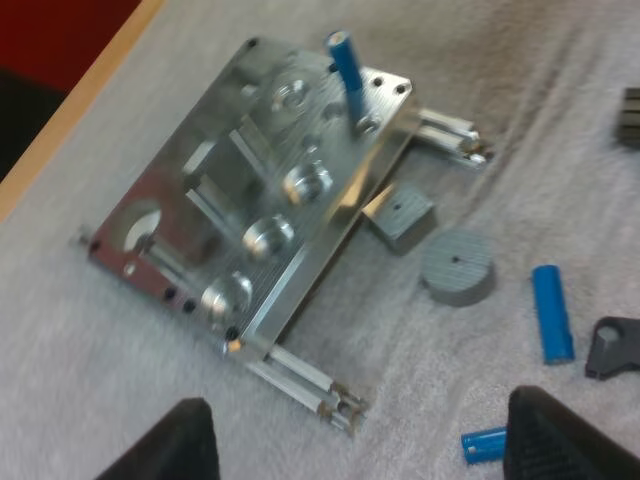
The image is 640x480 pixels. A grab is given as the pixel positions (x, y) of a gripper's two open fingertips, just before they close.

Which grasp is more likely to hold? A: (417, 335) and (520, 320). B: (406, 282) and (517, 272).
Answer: B

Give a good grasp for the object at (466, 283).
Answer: [[413, 288], [508, 255]]

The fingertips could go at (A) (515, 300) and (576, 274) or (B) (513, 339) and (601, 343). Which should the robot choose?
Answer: A

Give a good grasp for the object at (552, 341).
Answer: [[520, 320], [584, 313]]

